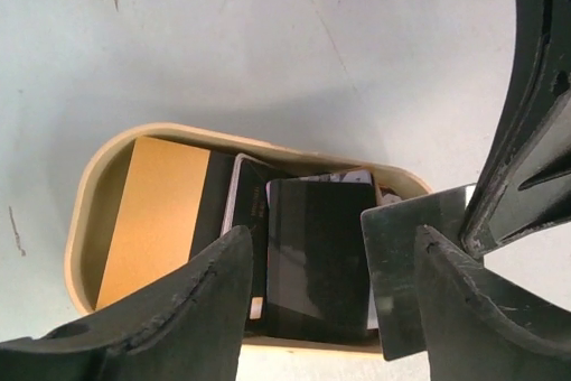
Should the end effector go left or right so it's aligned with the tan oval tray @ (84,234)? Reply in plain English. Relative to the end effector, the tan oval tray @ (84,234) falls on the left.
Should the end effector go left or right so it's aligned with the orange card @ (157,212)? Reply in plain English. Relative to the end effector, the orange card @ (157,212) falls on the left.
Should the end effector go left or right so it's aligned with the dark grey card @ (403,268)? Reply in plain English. Relative to the end effector, the dark grey card @ (403,268) falls on the right.
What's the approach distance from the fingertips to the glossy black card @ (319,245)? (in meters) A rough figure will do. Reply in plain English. The along-axis distance from the fingertips to the glossy black card @ (319,245) works out to 0.05m.
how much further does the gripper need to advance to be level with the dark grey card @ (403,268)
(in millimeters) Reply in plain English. Along the tool axis, the dark grey card @ (403,268) sits beyond the tool tip by 25mm.
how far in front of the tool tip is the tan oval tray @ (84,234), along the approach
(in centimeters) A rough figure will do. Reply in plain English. Moving straight along its axis, the tool tip reaches the level of the tan oval tray @ (84,234) after 4cm.
